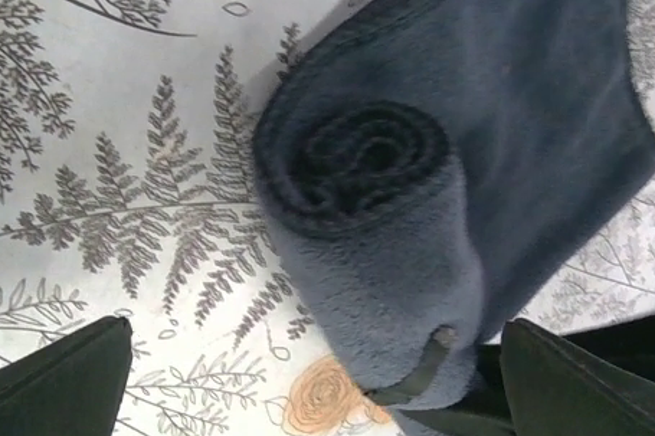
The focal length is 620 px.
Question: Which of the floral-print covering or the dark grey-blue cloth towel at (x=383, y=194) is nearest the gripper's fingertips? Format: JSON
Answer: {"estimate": "dark grey-blue cloth towel"}

